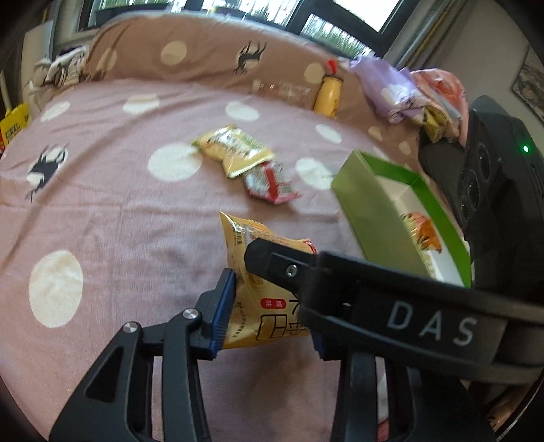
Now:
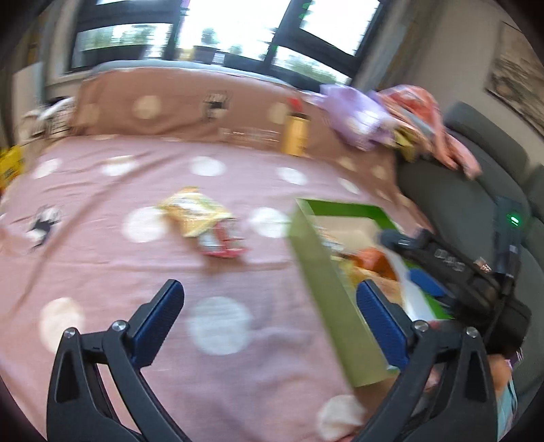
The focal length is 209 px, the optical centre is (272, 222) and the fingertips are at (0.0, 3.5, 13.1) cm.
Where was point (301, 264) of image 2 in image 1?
[348, 221]
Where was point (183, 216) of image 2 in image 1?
[225, 153]
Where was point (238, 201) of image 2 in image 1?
[280, 147]
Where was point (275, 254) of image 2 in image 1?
[324, 206]
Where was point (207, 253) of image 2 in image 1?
[256, 196]
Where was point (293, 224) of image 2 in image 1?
[336, 179]
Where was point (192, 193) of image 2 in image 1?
[233, 131]
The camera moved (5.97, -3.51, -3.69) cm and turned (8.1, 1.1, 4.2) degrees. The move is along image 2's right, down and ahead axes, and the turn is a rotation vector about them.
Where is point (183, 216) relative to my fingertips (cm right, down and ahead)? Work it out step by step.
Match in image 1: (225, 153)
Lens distortion: too large to triangulate
Depth ≈ 27.8 cm
Right of the camera ≈ -12.6 cm
Down from the camera ≈ -0.9 cm
Offset = (right, down, depth) - fingertips = (-12.6, -0.9, 27.8) - (0.0, 3.5, 13.1) = (-12.6, -4.4, 14.7) cm
Between the fingers? no
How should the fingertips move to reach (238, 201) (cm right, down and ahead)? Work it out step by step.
Match in image 1: (280, 147)
Lens distortion: small
With the camera's turn undone = (280, 147) rotated by (-8.1, -1.1, -4.2) degrees = (272, 179)
Shift in x = 272 - 238 = 34 px
Pixels from centre = 272 - 272 = 0 px
Depth = (focal length × move right - pixels from centre × move ahead) / shift = (209 × 5.97 - 0 × (-3.69)) / 34 = (1247.73 - 0) / 34 = 1247.73 / 34 = 36.7 cm
Right of the camera ≈ -6.1 cm
Down from the camera ≈ -3.8 cm
Offset = (right, down, depth) - fingertips = (-6.1, -3.8, 36.7) - (0.0, 3.5, 13.1) = (-6.1, -7.3, 23.6) cm
Between the fingers? no
